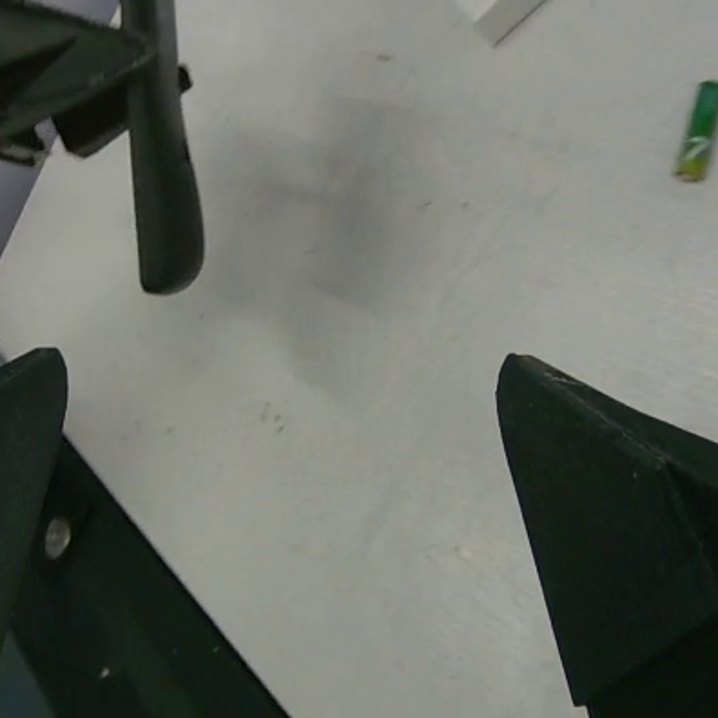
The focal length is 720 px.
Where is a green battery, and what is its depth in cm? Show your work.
Location: (693, 156)
Edges: (688, 179), (714, 81)
Span in the image = √((714 - 688)² + (179 - 81)²) = 101 px
Physical span ≈ 4.4 cm
Depth = focal length · physical span / span in the image = 720 · 4.4 / 101 = 31.4 cm
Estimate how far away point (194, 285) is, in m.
0.508
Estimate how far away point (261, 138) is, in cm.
50.6
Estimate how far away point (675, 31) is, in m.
0.326
